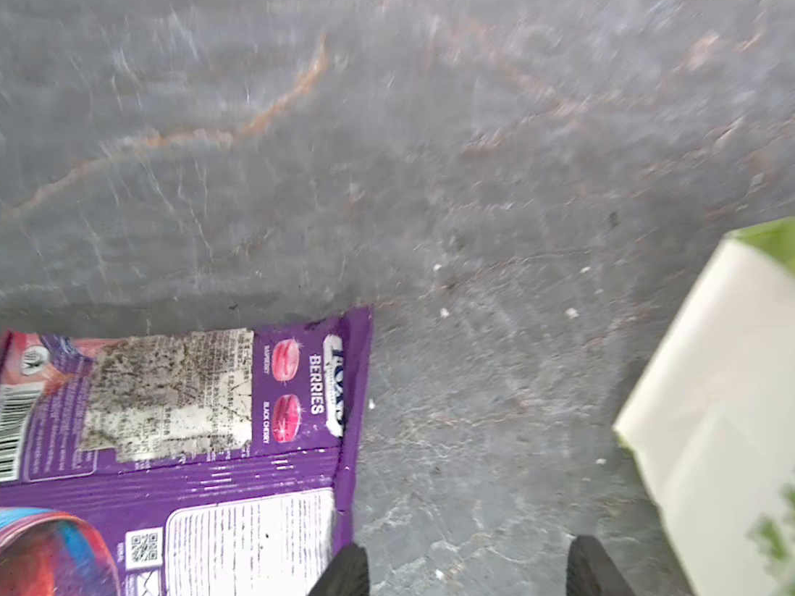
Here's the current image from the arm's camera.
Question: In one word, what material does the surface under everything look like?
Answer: stone

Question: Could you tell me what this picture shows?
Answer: A purple Fox's berries candy packet lies at the lower left of a grey veined surface, with a white and green object at the right and two dark gripper tips at the bottom edge.

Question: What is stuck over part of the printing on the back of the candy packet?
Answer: a dirty white label

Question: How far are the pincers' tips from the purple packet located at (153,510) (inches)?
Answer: 5.8 inches

